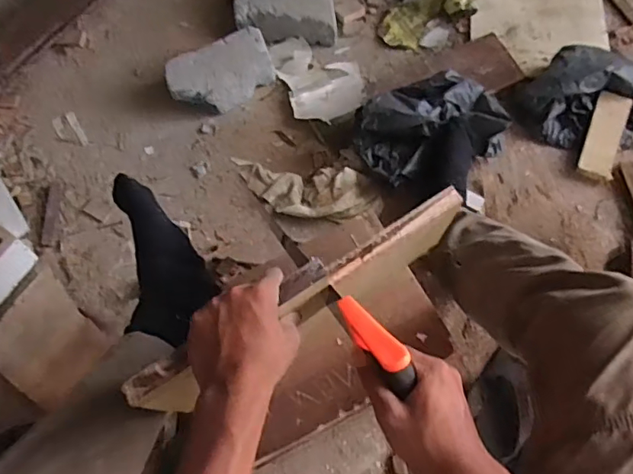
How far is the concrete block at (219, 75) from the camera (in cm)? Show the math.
Edge pixels: (171, 96), (269, 55)
Physical span ≈ 21.0 cm
Apparent span = √((269 - 171)² + (96 - 55)²) = 106 px
Focal length ≈ 540 px
Depth = focal length · physical span / apparent span = 540 · 21.0 / 106 = 107.0 cm
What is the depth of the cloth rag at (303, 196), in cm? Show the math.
Edge pixels: (246, 184), (378, 196)
Physical span ≈ 24.3 cm
Apparent span = √((378 - 246)² + (196 - 184)²) = 133 px
Depth = focal length · physical span / apparent span = 540 · 24.3 / 133 = 98.7 cm
